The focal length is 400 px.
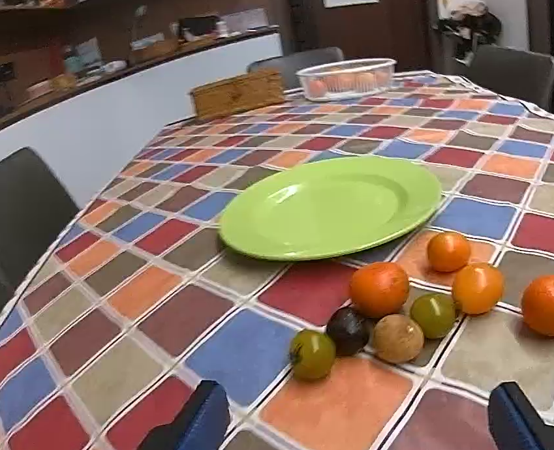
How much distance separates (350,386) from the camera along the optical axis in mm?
211

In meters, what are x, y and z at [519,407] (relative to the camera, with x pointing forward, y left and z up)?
(0.081, -0.061, -0.046)

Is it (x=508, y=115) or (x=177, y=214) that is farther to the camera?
(x=508, y=115)

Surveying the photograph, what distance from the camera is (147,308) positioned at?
0.339 m

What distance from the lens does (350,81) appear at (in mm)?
976

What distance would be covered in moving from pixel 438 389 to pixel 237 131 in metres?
0.763

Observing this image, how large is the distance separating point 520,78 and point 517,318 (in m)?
0.744

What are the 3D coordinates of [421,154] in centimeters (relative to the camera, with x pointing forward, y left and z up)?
(51.2, -19.1, 10.0)

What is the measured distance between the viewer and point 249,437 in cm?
19.7

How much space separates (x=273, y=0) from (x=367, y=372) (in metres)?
2.330

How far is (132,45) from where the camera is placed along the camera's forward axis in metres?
2.107

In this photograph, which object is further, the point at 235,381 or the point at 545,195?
the point at 545,195

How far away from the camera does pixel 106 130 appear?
1.788m

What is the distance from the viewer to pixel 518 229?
30.5 centimetres

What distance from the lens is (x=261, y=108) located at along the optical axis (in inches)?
42.08

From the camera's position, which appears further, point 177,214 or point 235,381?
point 177,214

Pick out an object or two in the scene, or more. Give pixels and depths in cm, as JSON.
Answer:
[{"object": "empty green plate", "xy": [330, 209], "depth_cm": 41.0}, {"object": "white basket", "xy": [346, 77], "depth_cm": 96.1}, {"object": "wicker box", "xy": [236, 92], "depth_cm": 106.9}]

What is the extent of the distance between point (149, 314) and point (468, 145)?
1.510ft
